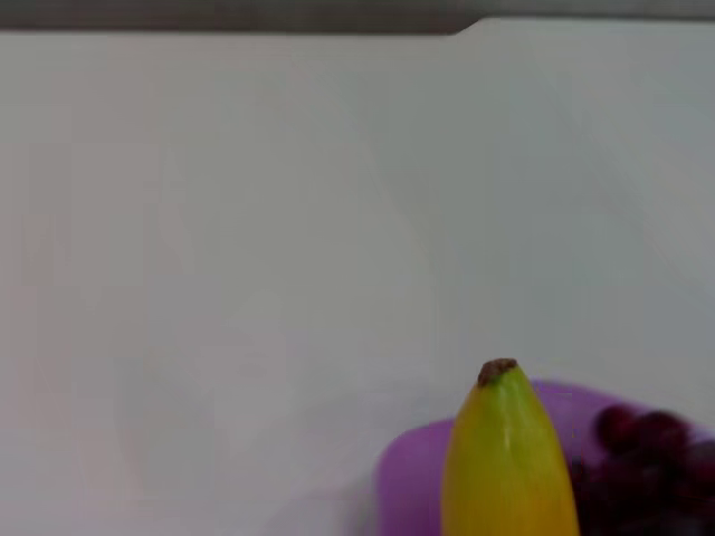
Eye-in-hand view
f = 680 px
1. How far away does point (468, 153) sit from the point where this was shot (cm)?
45 cm.
2. Find the depth of the plate near (408, 484). Measure in cm.
30 cm.
3. How far into the scene is point (273, 503), counting from the camera (cm)?
28 cm.
